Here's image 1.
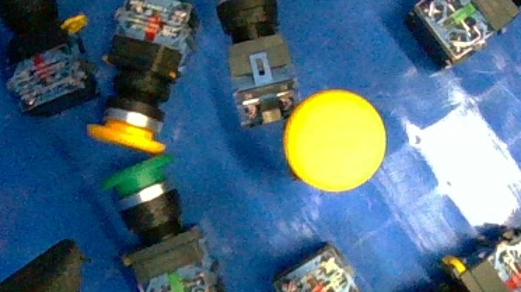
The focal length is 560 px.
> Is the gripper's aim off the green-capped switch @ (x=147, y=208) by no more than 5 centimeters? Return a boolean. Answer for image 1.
false
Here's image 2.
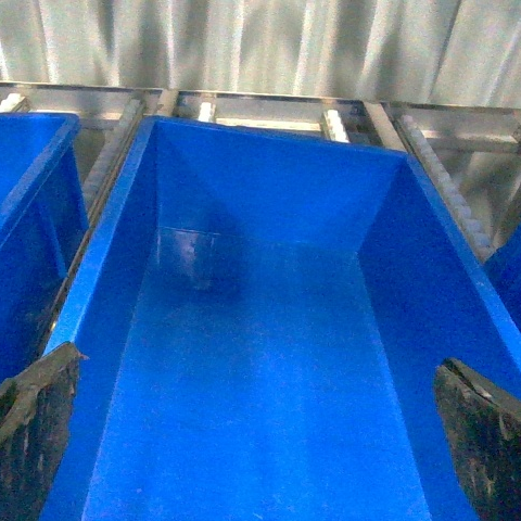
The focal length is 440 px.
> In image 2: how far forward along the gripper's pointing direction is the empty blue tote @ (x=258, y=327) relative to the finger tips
35.1 centimeters or so.
